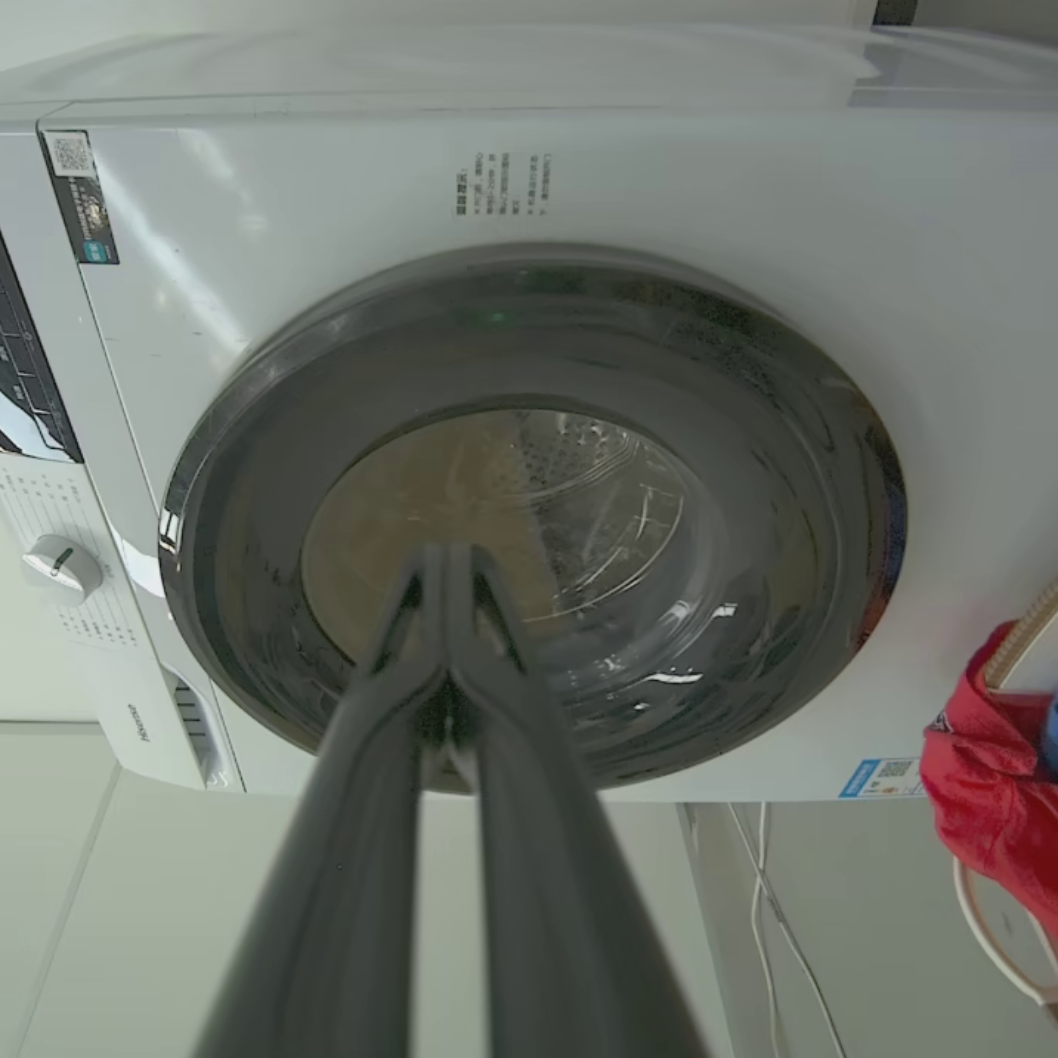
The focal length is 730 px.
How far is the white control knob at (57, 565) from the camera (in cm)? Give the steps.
Real size: about 5.2 cm
Opposite edges: (34, 544), (89, 594)
Size in pixels = sqrt((89 - 34)^2 + (594 - 544)^2) = 74 px
Depth = focal length * real size / size in pixels = 730 * 5.2 / 74 = 51.3 cm
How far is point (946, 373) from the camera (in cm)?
42.0
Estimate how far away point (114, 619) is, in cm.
58.0
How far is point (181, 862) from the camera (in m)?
1.524
